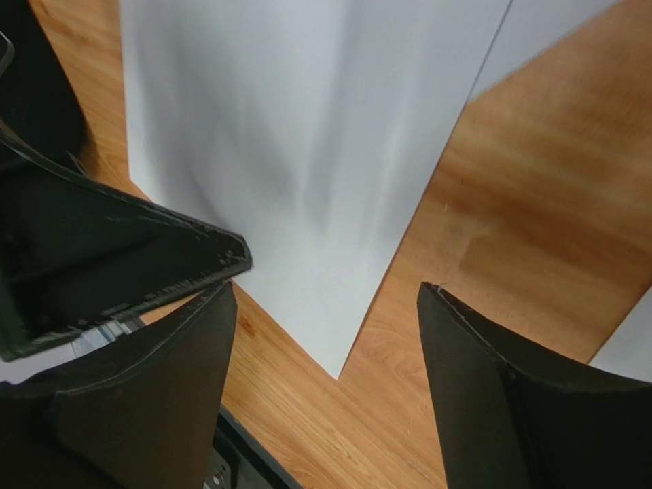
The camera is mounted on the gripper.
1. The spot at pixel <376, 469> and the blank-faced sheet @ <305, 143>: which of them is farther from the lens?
The spot at pixel <376, 469>.
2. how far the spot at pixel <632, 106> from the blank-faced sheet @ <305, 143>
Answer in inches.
5 inches.
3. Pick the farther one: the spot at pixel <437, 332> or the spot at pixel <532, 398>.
The spot at pixel <437, 332>.
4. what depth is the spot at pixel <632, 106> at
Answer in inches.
4 inches.
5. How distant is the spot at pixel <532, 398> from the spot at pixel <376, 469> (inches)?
8 inches.
